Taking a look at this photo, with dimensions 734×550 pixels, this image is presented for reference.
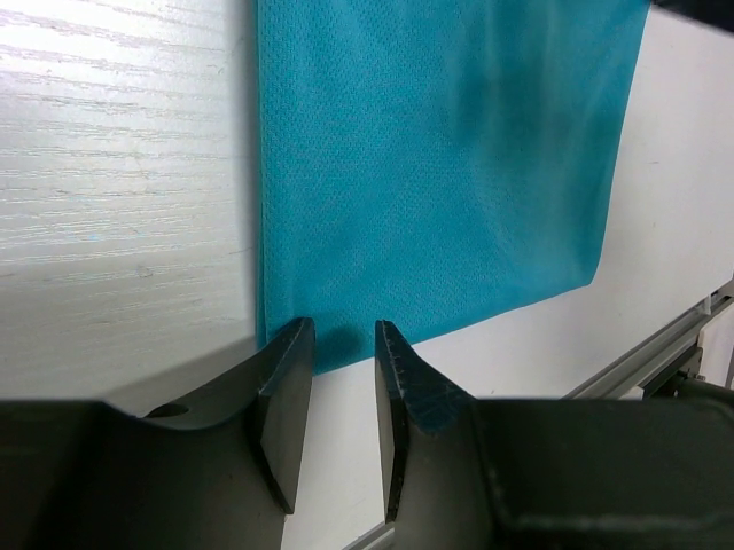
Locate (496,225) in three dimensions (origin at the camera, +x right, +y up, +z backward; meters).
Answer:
(0.064, 0.025, -0.210)

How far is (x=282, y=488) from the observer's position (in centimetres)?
9.5

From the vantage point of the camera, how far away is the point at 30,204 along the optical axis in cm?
9.9

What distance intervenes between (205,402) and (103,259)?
0.179ft

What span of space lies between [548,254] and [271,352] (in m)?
0.19

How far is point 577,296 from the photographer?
291 mm

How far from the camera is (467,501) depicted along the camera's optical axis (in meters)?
0.04

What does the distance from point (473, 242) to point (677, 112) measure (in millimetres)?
268

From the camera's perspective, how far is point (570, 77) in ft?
0.76

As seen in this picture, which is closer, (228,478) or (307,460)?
(228,478)

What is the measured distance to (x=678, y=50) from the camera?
322 millimetres

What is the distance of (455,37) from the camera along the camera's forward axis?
0.17 m

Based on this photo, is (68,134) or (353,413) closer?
(68,134)

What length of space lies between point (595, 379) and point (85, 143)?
35.9cm

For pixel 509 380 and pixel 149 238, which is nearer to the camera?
pixel 149 238

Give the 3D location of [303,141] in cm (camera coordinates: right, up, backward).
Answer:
(-1.7, 4.2, -13.8)

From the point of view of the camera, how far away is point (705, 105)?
1.264 ft
